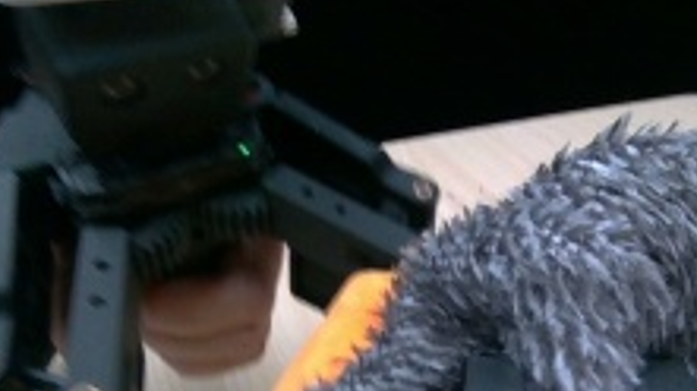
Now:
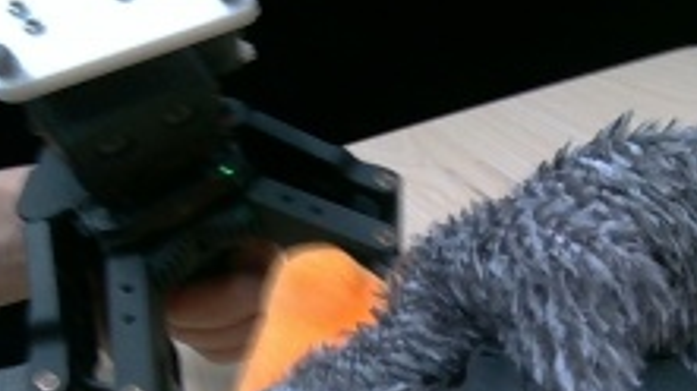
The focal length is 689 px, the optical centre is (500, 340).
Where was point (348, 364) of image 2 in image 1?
moved
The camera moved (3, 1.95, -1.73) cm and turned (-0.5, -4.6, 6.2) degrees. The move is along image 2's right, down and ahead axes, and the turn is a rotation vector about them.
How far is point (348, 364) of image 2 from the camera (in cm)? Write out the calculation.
Match in image 1: it moved, so can't triangulate
Depth ~ 9.5 cm
